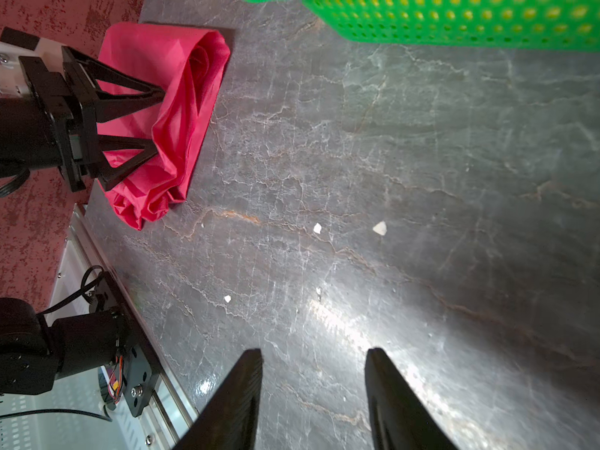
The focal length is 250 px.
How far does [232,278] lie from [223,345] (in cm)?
6.1

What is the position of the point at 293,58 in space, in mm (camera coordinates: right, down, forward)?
(-5, -138, 224)

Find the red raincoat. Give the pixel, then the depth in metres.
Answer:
[183, 77], 0.264 metres

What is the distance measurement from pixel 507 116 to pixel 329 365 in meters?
0.181

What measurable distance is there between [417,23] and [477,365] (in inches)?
6.97

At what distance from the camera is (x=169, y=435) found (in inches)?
11.10

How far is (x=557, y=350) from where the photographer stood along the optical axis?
11.4 cm

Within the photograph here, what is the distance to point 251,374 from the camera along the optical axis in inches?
3.37

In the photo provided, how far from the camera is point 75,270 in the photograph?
1.622 feet

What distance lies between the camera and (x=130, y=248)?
14.79 inches

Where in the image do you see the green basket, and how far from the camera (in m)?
(500, 23), 0.116 m

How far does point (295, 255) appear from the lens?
205mm

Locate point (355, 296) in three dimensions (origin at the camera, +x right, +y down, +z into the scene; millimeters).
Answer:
(39, 46, 174)

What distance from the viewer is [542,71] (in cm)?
12.4

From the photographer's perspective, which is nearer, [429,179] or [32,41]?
[429,179]

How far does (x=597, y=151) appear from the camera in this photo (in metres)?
0.111

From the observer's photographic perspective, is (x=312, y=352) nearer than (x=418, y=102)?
No

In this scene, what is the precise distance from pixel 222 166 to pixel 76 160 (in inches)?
5.22

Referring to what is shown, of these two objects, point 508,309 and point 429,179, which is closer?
point 508,309
